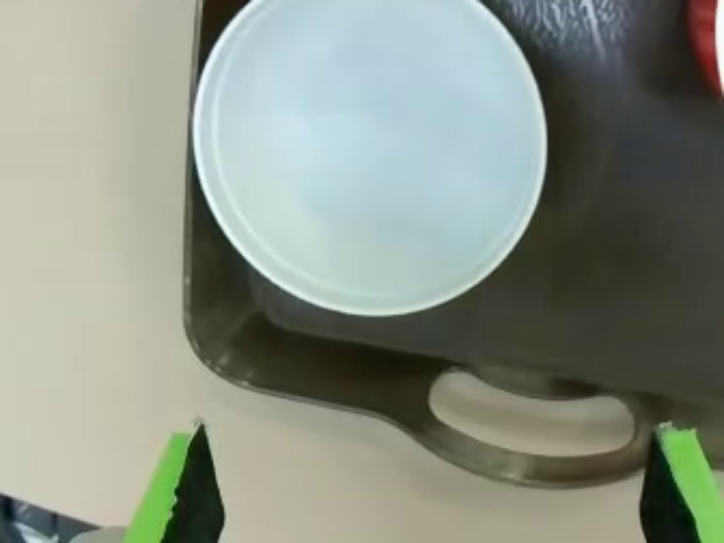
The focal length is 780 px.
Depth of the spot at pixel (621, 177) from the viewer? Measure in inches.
about 11.0 inches
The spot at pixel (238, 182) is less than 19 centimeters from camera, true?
no
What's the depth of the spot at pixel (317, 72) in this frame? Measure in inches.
about 10.5 inches
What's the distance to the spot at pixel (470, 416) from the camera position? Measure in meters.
about 0.318 meters
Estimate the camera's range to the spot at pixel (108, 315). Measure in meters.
about 0.352 meters
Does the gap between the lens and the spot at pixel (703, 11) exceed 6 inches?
yes
